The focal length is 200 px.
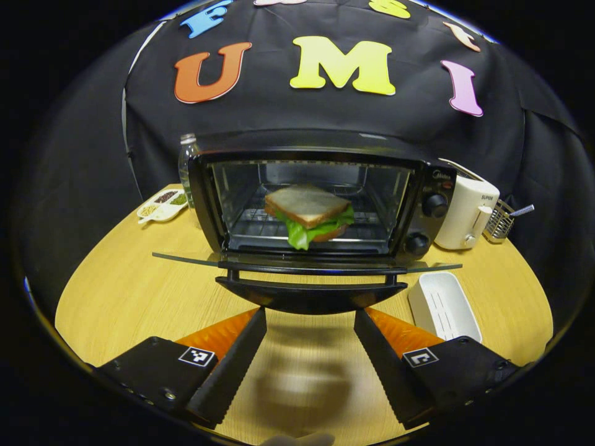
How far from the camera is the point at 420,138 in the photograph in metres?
0.484

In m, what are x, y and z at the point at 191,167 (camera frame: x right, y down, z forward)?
(-0.129, -0.076, 0.206)

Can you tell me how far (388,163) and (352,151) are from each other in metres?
0.044

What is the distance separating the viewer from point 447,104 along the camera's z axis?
15.56 inches

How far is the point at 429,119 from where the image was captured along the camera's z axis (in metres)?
0.442

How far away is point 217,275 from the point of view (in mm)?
281

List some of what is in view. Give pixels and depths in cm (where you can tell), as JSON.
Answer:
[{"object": "door handle", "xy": [311, 294], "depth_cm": 11.1}, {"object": "white tray", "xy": [444, 306], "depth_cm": 19.1}, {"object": "bottle", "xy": [186, 153], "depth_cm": 30.3}, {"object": "utensil", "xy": [499, 220]}, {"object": "white toaster", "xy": [465, 214], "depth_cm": 24.3}, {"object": "wooden table", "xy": [124, 279]}]

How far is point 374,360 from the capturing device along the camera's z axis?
8.4 centimetres

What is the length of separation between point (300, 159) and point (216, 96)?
55.4 cm

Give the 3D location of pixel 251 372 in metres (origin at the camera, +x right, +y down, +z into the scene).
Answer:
(-0.055, 0.183, 0.151)

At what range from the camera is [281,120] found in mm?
513

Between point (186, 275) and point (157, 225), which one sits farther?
point (157, 225)

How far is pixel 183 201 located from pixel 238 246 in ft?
0.931

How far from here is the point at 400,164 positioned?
18.9 centimetres

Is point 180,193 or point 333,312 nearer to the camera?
point 333,312

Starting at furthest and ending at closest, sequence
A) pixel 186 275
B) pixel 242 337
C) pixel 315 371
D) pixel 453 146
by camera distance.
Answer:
pixel 453 146 → pixel 186 275 → pixel 315 371 → pixel 242 337

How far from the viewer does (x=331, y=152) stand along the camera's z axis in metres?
0.189

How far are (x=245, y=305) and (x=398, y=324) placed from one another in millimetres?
199
